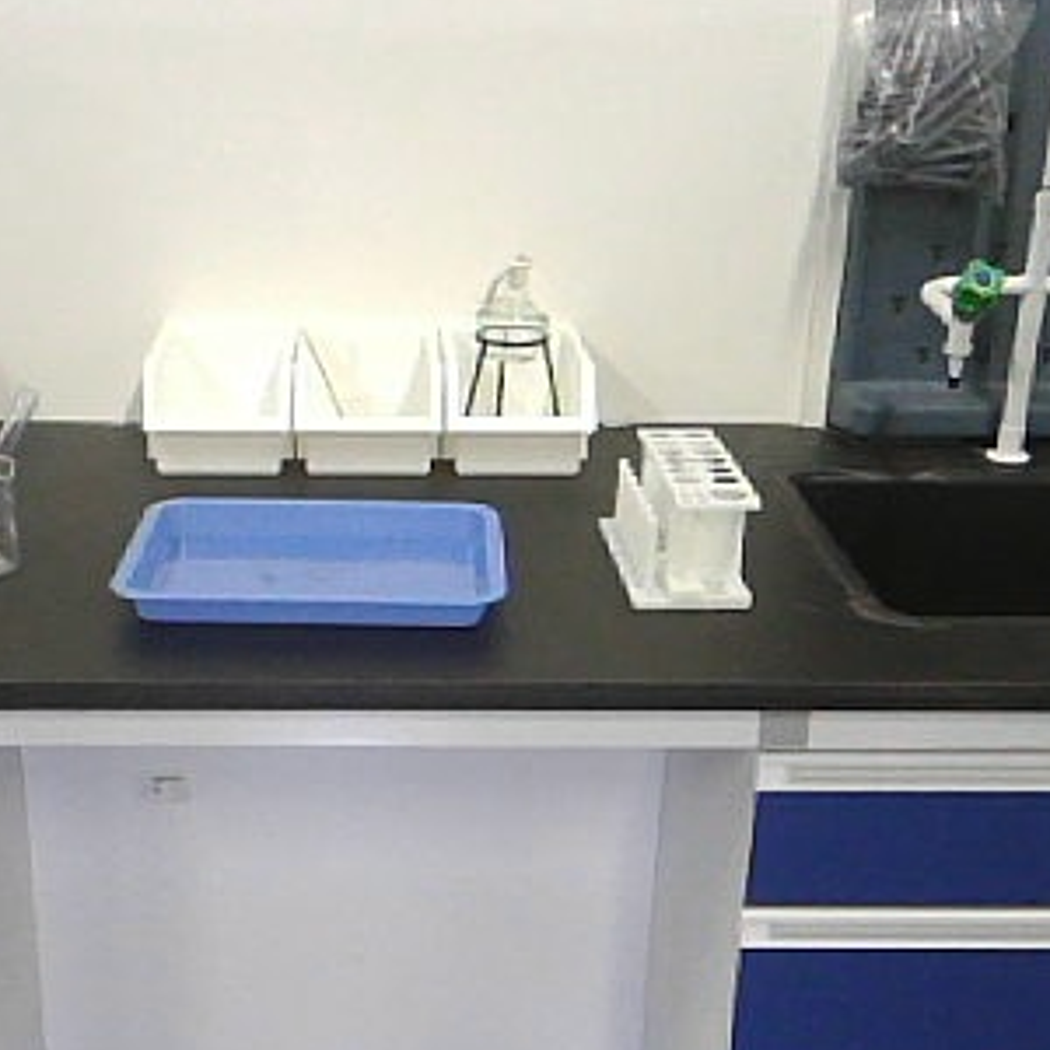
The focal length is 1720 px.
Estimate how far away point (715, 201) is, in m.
1.88
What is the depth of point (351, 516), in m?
1.60
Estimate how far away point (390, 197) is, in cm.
187.6
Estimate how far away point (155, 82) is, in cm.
183.9
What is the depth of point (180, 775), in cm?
176.5
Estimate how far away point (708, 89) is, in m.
1.84
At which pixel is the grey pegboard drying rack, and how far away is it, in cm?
(925, 341), 188.8 cm
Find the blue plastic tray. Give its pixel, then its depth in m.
(337, 551), 1.600 m
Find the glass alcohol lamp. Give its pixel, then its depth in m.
(512, 327), 1.888 m
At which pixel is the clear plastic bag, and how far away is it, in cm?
(939, 12), 177.2 cm
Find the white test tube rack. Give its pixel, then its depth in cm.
(677, 533), 146.1 cm
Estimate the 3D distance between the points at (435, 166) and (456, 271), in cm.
11.3
